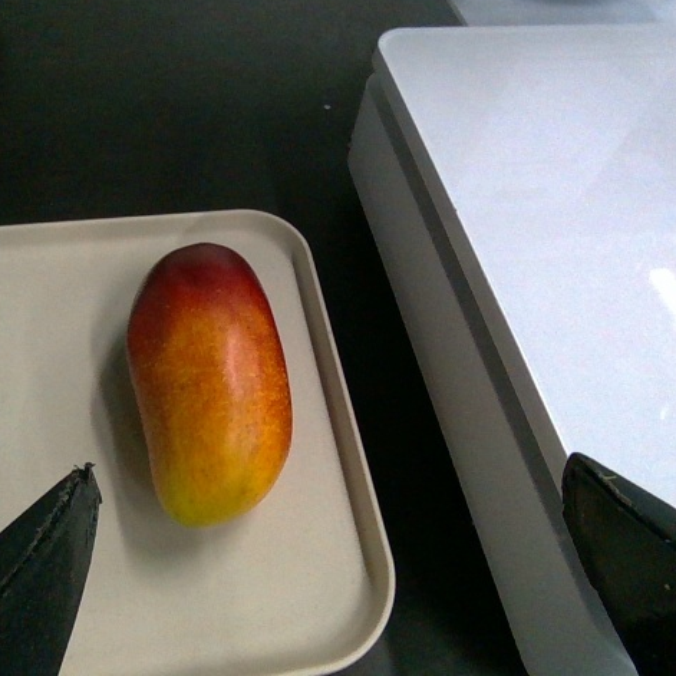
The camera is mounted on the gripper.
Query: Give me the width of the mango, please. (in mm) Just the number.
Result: 57
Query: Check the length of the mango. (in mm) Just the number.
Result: 109
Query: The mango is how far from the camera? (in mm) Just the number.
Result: 210
